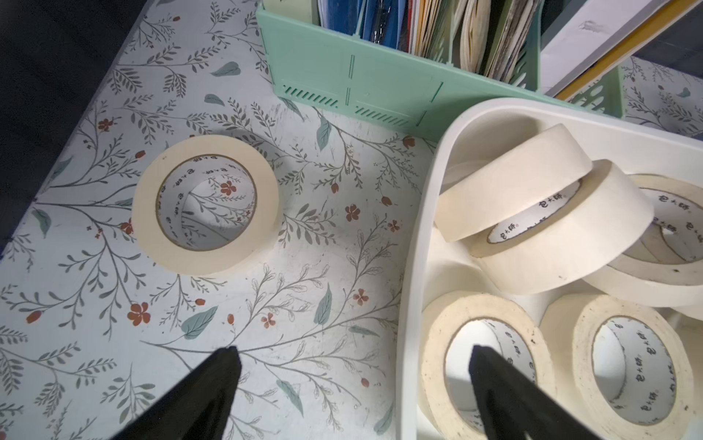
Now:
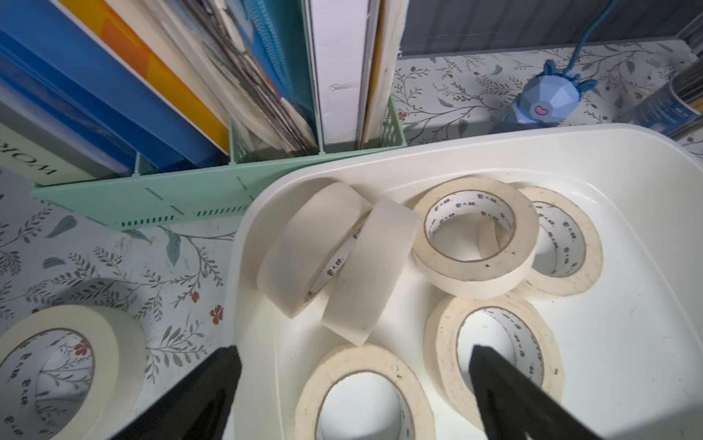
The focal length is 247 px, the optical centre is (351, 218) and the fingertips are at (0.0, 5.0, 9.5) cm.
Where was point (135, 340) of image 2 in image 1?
[282, 201]
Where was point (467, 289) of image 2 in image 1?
[633, 290]
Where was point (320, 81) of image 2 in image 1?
[579, 12]
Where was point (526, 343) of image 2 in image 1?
[653, 369]
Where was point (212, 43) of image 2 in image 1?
out of view
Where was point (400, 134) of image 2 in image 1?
[616, 108]
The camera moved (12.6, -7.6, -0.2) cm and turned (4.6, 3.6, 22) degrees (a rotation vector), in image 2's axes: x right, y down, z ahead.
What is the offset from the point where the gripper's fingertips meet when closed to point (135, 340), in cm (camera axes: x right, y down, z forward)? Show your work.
In image 1: (282, 201)
Lens distortion: small
With the camera's turn undone = (282, 201) rotated by (-4.6, -3.6, -22) degrees = (268, 251)
Shift in x = 268 - 135 = 133 px
Pixels from centre = 268 - 351 = -83 px
Depth = (focal length * move right - pixels from centre * move ahead) / shift = (247 * 12.6 - (-83) * (-0.2)) / 133 = (3112.2 - 16.6) / 133 = 3095.6 / 133 = 23.3 cm
Right of the camera: about -20.5 cm
Down from the camera: about 10.7 cm
Offset = (right, down, depth) - fingertips = (-20.5, 10.7, 23.3) - (0.0, 5.0, 9.5) = (-20.5, 5.7, 13.8) cm
Between the fingers? no
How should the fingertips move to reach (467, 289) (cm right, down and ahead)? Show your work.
In image 1: (633, 290)
Lens distortion: small
With the camera's turn undone = (633, 290) rotated by (-4.6, -3.6, -22) degrees = (611, 203)
Shift in x = 611 - 467 = 144 px
Pixels from centre = 611 - 351 = 260 px
Depth = (focal length * move right - pixels from centre * move ahead) / shift = (247 * 12.6 - 260 * (-0.2)) / 144 = (3112.2 - (-52)) / 144 = 3164.2 / 144 = 22.0 cm
Right of the camera: about 10.4 cm
Down from the camera: about 5.9 cm
Offset = (right, down, depth) - fingertips = (10.4, 5.9, 22.0) - (0.0, 5.0, 9.5) = (10.4, 0.9, 12.5) cm
Between the fingers? no
